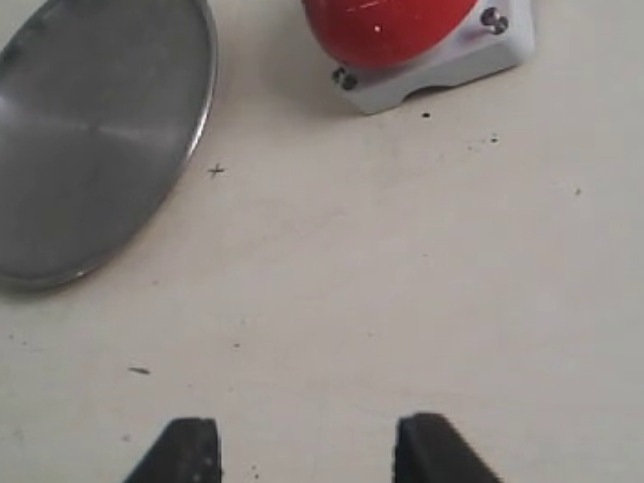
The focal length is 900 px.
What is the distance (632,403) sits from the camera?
0.312 metres

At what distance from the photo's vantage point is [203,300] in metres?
0.435

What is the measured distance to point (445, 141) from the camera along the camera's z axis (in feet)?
1.283

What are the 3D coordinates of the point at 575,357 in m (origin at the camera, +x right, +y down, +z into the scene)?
(0.091, 0.042, 0.328)

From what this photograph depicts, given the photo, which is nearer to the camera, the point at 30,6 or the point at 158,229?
the point at 158,229

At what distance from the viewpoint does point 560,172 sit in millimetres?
356

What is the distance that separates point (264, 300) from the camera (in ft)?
1.359

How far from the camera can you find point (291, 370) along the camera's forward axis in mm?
392

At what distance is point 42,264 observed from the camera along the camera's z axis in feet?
1.634

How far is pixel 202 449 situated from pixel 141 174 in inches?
15.54

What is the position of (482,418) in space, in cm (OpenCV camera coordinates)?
(6.0, 6.6, 33.9)

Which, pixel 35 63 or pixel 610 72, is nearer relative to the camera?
pixel 610 72

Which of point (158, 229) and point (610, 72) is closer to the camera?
point (610, 72)

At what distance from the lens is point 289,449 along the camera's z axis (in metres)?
0.380

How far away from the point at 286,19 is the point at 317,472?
236 mm

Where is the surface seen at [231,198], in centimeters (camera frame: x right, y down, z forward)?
(-4.5, -2.1, 44.8)

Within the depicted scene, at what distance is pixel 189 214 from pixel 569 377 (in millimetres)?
216

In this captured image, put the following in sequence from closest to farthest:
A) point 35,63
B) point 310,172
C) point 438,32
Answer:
1. point 438,32
2. point 310,172
3. point 35,63

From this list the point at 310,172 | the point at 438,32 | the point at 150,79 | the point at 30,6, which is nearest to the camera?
the point at 438,32

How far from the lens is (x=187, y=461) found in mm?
100

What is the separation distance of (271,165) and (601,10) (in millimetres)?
165

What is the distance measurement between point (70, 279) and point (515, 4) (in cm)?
26.4

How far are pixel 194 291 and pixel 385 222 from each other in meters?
0.107
